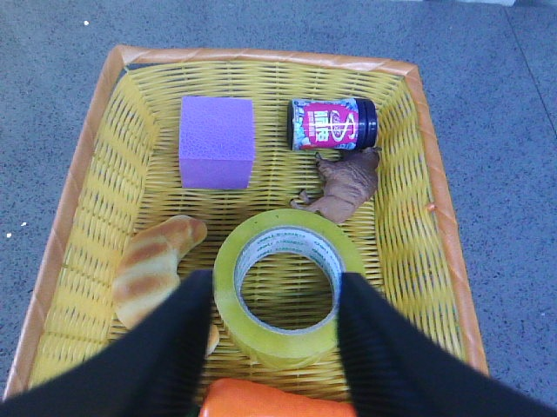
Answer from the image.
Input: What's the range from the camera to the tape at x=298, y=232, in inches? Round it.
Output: Approximately 13 inches
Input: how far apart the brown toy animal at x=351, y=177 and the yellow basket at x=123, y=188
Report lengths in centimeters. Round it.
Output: Approximately 19 centimeters
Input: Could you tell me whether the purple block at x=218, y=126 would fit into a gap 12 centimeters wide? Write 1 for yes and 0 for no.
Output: 1
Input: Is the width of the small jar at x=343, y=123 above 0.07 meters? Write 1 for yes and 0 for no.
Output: 0
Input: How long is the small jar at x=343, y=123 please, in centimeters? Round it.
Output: Approximately 8 centimeters
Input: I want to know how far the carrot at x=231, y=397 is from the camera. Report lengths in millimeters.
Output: Approximately 278 millimeters
